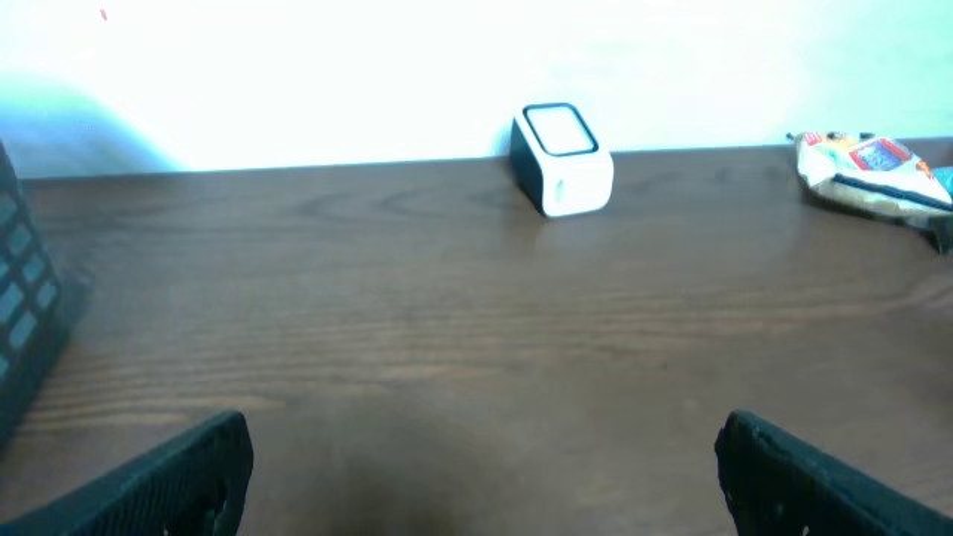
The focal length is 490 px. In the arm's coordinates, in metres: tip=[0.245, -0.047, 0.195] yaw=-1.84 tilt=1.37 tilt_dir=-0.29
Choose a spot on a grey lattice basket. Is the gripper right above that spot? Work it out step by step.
Grey lattice basket: at (32, 289)
Where the gripper would land: below the picture
Error right in the picture ≈ -0.285 m
Error up in the picture ≈ 0.188 m
Picture right, in the arm's axes = (cos(yaw), sin(yaw)) = (cos(-1.84), sin(-1.84)) = (-0.266, -0.964)
Picture up, in the arm's axes = (-sin(yaw), cos(yaw)) = (0.964, -0.266)
Move = error right * picture right + error up * picture up = -0.285 * (-0.266, -0.964) + 0.188 * (0.964, -0.266) = (0.257, 0.225) m
Target = tip + move = (0.245, -0.047) + (0.257, 0.225) = (0.502, 0.178) m
Distance to move = sqrt(0.257^2 + 0.225^2) = 0.342 m
Lined up (within 0.02 m)? 0.342 >= 0.02, so no
